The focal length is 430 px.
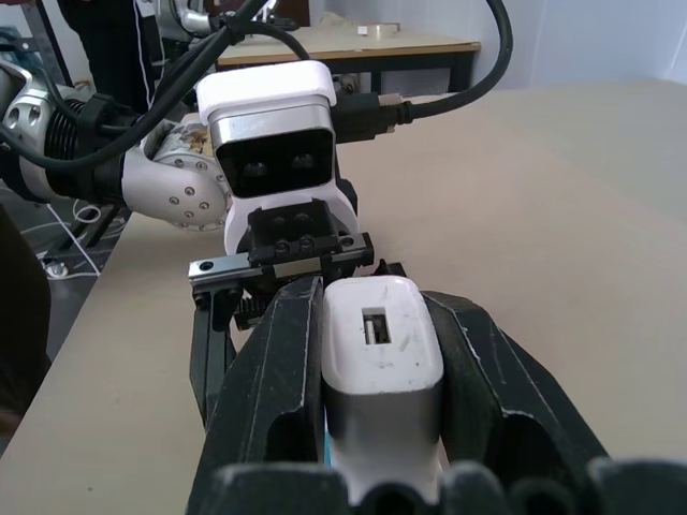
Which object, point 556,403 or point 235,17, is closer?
point 556,403

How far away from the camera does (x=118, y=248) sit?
0.31 meters

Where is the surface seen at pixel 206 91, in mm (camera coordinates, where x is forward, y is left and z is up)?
(140, 43, 55)

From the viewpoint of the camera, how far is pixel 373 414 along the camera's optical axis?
0.07 meters

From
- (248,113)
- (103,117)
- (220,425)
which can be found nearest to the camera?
(220,425)

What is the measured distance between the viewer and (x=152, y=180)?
246 millimetres

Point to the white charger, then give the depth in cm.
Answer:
(381, 343), 8.0 cm

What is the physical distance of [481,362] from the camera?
0.213 feet

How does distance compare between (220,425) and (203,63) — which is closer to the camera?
(220,425)

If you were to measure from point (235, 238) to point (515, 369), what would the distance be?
14.9cm

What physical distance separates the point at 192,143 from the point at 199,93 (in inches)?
4.35

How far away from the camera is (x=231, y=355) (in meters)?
0.15

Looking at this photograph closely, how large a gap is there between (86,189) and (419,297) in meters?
0.24

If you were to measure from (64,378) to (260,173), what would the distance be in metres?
0.15

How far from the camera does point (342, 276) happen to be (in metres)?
0.17

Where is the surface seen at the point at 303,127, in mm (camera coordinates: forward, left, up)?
(142, 12, 44)

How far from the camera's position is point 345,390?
71 mm

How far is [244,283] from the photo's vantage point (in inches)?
6.41
